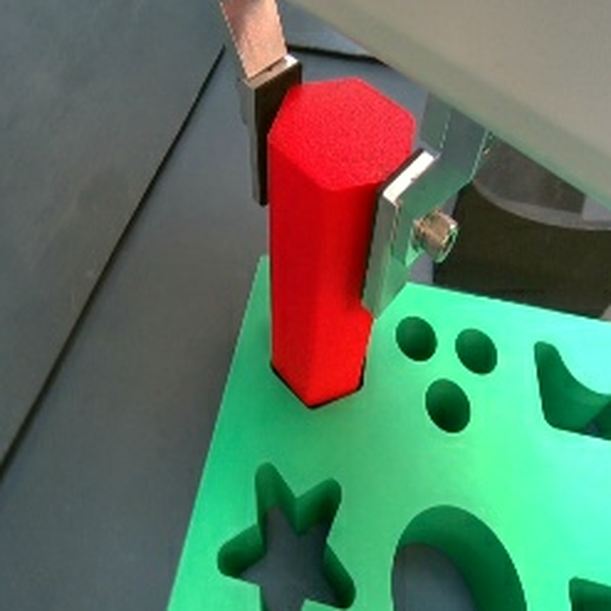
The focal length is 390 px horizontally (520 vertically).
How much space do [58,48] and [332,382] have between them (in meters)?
0.28

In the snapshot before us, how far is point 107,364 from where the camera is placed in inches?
9.94

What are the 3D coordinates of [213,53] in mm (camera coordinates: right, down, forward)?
(-104, -215, 438)

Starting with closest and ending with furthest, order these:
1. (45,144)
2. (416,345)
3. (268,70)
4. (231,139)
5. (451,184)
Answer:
(451,184), (268,70), (416,345), (45,144), (231,139)

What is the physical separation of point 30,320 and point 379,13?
0.840ft

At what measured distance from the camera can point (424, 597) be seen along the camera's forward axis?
0.619 feet

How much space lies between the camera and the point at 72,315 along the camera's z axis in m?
0.26

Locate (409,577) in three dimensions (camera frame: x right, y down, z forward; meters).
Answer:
(0.052, 0.102, 0.192)

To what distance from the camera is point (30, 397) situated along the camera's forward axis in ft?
0.77

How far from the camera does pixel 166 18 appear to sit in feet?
1.25

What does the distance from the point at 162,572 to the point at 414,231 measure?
181 millimetres

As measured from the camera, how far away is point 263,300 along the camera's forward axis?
0.22m

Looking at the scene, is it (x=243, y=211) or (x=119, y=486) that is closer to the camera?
(x=119, y=486)

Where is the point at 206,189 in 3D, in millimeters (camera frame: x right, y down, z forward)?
(-86, -76, 336)

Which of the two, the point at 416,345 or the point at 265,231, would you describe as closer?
the point at 416,345

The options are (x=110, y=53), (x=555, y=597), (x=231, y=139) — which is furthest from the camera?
(x=231, y=139)

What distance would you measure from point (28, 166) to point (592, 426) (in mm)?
374

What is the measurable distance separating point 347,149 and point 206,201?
0.23 meters

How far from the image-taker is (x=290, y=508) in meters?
0.18

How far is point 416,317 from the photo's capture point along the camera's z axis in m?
0.21

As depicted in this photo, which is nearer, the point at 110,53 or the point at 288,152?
the point at 288,152

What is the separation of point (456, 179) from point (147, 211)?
0.924 ft

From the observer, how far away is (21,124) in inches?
9.98
